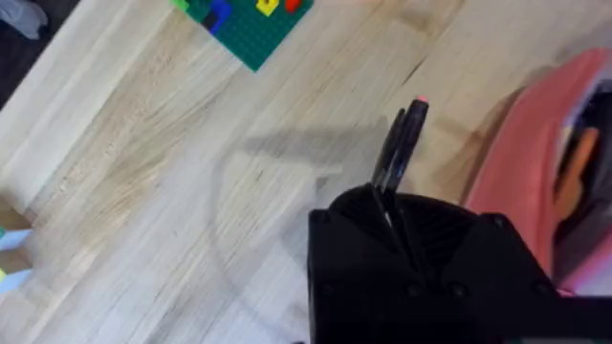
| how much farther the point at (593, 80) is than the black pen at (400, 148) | 31 mm |
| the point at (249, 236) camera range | 337 mm |
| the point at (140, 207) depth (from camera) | 348 mm |
